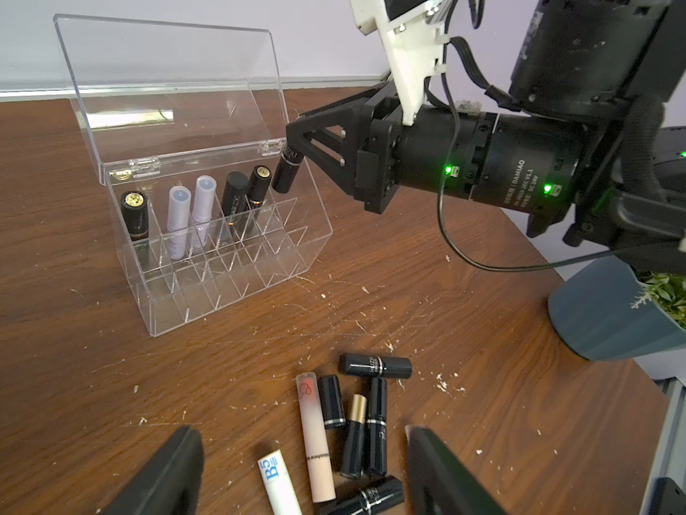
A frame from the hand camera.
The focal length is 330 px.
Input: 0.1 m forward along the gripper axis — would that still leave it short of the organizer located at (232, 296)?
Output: Yes.
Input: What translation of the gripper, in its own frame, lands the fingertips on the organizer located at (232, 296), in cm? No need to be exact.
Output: Using the gripper's own axes, the move from the fingertips to the organizer located at (232, 296) is 7 cm left, 10 cm down and 20 cm forward.
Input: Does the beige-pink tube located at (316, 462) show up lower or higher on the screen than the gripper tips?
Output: In the image, the beige-pink tube located at (316, 462) appears lower than the gripper tips.
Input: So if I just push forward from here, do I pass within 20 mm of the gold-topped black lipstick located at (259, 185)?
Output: No.
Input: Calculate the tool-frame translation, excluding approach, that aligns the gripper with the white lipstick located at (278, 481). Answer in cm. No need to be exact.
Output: Move the gripper 2 cm left and 17 cm down.
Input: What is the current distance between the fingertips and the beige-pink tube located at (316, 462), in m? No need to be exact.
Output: About 0.20 m straight-line.
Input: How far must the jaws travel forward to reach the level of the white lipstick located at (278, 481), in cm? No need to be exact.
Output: 8 cm or so.
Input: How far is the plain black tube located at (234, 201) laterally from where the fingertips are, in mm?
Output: It comes to 62 mm left.
